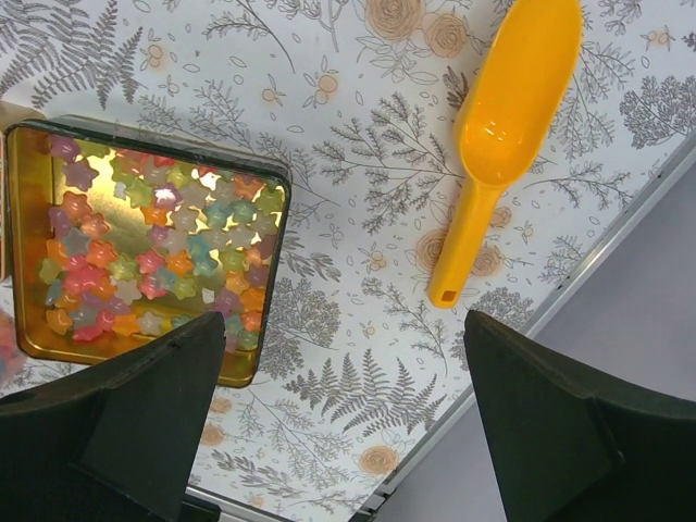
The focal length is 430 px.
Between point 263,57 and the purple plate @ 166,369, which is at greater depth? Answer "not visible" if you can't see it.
not visible
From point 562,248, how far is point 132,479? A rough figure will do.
14 inches.
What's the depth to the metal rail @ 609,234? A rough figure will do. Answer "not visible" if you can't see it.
14 inches.
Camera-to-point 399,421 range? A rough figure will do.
17 inches.
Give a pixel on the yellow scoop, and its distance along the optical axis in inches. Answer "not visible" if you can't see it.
506,109, 11 inches
